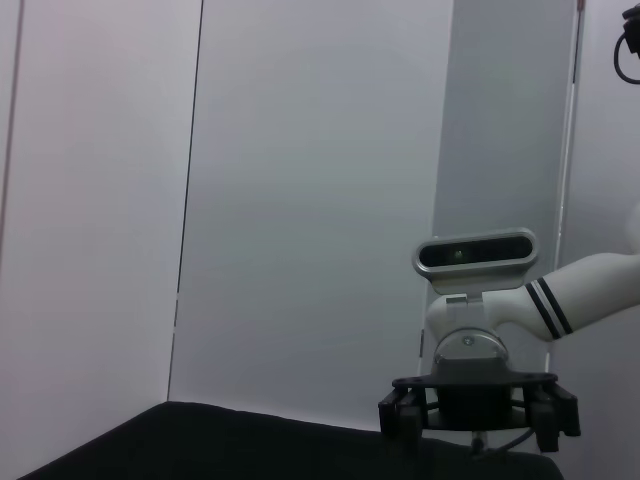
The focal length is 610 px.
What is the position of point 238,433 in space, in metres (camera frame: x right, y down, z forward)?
(-0.104, 0.266, 0.852)

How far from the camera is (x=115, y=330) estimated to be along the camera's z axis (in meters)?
0.806

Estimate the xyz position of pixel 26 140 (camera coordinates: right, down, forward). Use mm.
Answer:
(-287, -103, 617)

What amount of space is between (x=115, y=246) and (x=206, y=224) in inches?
8.01

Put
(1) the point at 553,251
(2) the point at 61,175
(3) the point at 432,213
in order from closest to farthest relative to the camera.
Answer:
(2) the point at 61,175 → (3) the point at 432,213 → (1) the point at 553,251

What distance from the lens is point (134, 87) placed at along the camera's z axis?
81.2cm

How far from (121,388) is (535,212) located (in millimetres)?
927

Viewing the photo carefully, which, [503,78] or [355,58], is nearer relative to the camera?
[355,58]

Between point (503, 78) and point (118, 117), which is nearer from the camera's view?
point (118, 117)

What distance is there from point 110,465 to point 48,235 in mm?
278

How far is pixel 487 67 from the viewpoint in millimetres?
1343

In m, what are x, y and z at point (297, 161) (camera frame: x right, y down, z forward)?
(-0.025, -0.128, 0.957)

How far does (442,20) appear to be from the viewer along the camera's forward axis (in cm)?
94.4

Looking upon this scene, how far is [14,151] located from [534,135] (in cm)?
107.2

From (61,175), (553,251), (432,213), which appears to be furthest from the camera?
(553,251)

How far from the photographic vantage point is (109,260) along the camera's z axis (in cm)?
78.0

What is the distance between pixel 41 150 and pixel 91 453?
367mm

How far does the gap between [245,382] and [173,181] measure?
332mm

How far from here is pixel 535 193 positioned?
1323 millimetres

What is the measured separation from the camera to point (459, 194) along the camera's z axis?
133.2 centimetres

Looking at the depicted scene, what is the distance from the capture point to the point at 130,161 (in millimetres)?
815

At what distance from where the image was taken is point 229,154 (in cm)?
97.3
